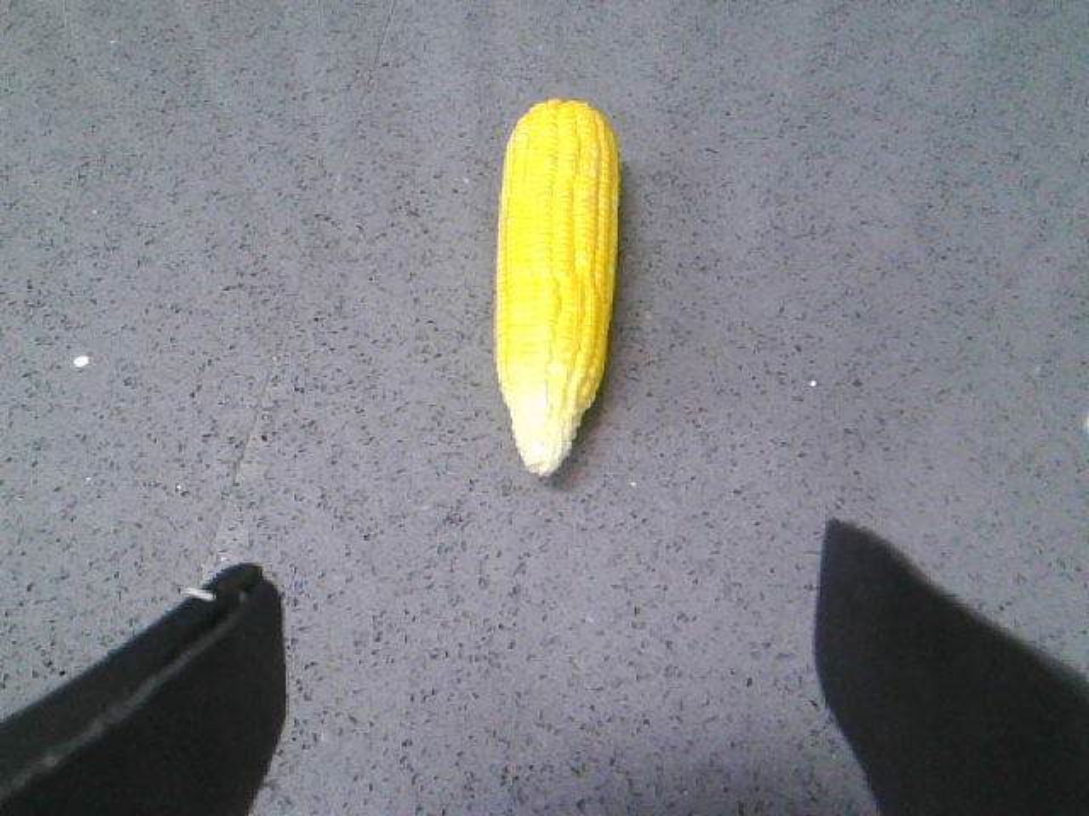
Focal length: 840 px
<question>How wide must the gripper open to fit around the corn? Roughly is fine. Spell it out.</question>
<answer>forty-five millimetres</answer>
